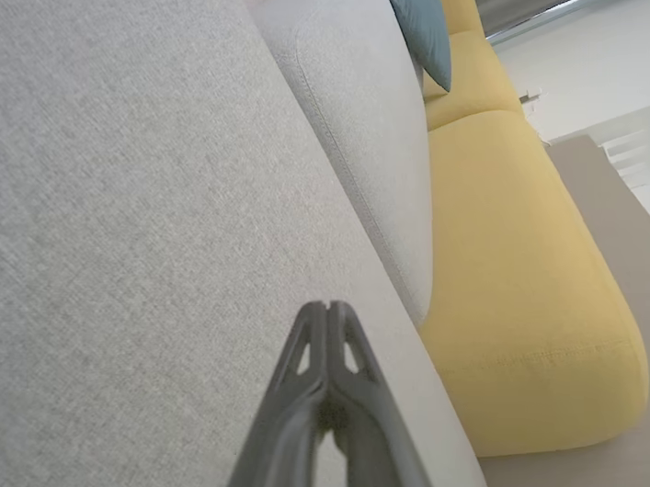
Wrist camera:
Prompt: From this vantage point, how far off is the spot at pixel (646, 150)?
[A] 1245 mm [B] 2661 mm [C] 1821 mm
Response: [C] 1821 mm

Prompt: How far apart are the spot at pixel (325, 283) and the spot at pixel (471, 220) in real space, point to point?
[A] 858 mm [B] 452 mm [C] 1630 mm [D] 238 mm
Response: [A] 858 mm

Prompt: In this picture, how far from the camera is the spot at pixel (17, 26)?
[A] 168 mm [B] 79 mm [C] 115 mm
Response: [A] 168 mm

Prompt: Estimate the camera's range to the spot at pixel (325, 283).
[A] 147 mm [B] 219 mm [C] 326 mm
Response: [C] 326 mm

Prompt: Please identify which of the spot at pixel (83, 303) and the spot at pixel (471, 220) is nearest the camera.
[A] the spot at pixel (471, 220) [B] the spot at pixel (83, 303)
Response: [B] the spot at pixel (83, 303)

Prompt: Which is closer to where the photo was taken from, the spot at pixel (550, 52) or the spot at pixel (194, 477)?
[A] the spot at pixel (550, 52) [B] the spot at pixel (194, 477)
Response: [B] the spot at pixel (194, 477)

